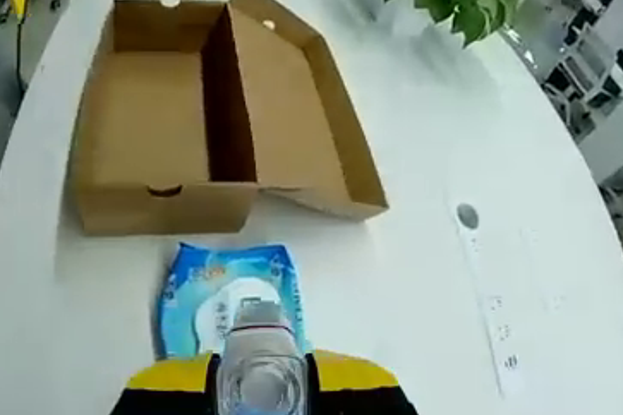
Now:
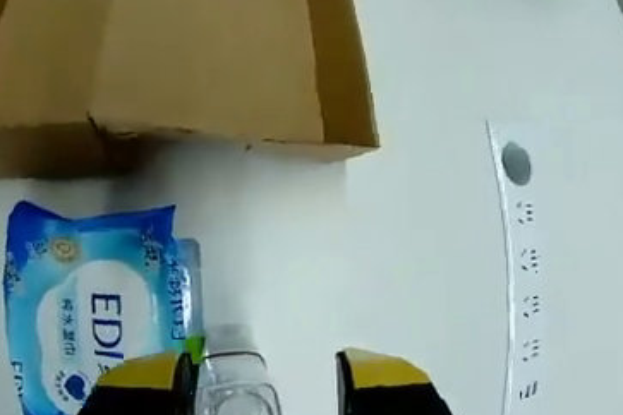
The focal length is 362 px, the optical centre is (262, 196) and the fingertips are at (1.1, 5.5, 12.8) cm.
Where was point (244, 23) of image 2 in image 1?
[302, 134]
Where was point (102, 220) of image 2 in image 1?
[242, 252]
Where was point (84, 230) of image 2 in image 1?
[231, 259]
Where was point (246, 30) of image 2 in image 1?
[304, 138]
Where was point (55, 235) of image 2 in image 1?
[211, 262]
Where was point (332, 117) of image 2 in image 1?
[354, 190]
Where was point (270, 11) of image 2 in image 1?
[310, 126]
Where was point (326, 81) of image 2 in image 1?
[347, 164]
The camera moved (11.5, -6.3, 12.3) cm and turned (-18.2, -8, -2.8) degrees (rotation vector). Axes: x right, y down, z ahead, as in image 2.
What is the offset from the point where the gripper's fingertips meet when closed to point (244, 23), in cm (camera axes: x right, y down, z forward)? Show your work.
In image 1: (302, 134)
Lens distortion: large, but it mostly cancels out here
With the camera's turn undone = (302, 134) rotated by (18.2, 8, 2.8) degrees = (369, 4)
Parallax in x = 369 - 244 = 125 px
Pixels from centre = 369 - 262 = 107 px
Depth = (focal length * move right - pixels from centre * move ahead) / parallax = (362 * 11.5 - 107 * 12.3) / 125 = (4163 - 1316.1) / 125 = 2846.9 / 125 = 22.8 cm
Right of the camera ≈ -1.2 cm
Down from the camera ≈ -11.9 cm
Offset = (right, down, depth) - fingertips = (-1.2, -11.9, 22.8) - (1.1, 5.5, 12.8) = (-2.3, -17.4, 10.0) cm
If I closed now, would that point be between the fingertips? no
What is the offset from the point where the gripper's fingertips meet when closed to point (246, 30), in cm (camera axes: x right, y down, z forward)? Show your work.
In image 1: (304, 138)
Lens distortion: large, but it mostly cancels out here
With the camera's turn undone = (304, 138) rotated by (18.2, 8, 2.8) degrees = (371, 9)
Parallax in x = 371 - 246 = 125 px
Pixels from centre = 371 - 262 = 109 px
Depth = (focal length * move right - pixels from centre * move ahead) / parallax = (362 * 11.5 - 109 * 12.3) / 125 = (4163 - 1340.7) / 125 = 2822.3 / 125 = 22.6 cm
Right of the camera ≈ -1.1 cm
Down from the camera ≈ -11.2 cm
Offset = (right, down, depth) - fingertips = (-1.1, -11.2, 22.6) - (1.1, 5.5, 12.8) = (-2.2, -16.7, 9.8) cm
If I closed now, would that point be between the fingertips? no
